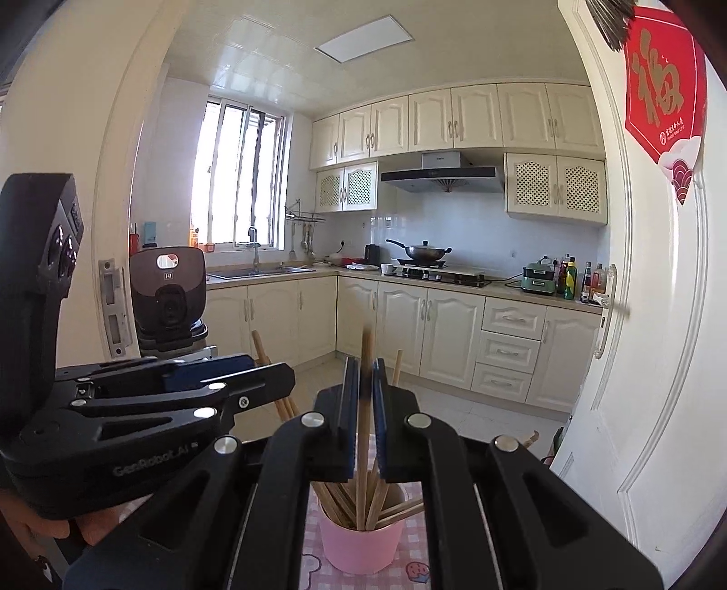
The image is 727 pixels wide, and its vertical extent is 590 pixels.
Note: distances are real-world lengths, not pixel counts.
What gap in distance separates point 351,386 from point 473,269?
7.365 ft

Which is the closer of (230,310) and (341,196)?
(230,310)

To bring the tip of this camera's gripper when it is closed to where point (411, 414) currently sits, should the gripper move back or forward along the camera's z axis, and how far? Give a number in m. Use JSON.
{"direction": "back", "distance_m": 0.042}

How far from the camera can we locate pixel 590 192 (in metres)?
1.296

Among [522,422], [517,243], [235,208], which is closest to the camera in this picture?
[522,422]

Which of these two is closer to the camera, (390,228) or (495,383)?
(495,383)

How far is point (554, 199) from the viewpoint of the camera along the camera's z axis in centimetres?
146.9

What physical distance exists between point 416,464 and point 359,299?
2.142 m

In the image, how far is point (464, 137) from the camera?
1665mm

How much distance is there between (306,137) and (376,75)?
42.37 inches

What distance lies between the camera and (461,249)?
217.9 cm

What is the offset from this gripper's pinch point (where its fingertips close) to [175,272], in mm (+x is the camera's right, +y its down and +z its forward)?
(-568, -105, 581)

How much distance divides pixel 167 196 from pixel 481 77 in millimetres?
2410

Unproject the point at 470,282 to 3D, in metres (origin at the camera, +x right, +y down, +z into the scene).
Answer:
(0.742, -0.093, 1.847)

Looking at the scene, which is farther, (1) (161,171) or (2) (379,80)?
(2) (379,80)

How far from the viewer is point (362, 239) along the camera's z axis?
108.80 inches

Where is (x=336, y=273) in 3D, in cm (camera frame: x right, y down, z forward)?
(-21.1, -17.7, 228.5)

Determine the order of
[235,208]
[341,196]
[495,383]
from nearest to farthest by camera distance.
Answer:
[495,383] → [235,208] → [341,196]

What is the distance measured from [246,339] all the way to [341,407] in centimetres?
175.9

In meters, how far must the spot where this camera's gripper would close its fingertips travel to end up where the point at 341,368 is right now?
2.174

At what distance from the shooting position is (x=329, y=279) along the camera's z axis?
224.0 cm

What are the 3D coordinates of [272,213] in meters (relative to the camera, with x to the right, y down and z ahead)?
(-0.837, -0.755, 2.433)

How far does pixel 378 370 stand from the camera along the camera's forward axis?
0.113 metres

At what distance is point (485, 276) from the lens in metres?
2.077

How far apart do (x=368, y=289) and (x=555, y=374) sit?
147.3 centimetres

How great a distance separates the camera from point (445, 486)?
0.052 m

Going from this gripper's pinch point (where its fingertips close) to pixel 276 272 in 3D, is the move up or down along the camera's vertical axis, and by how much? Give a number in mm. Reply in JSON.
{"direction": "up", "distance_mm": 205}
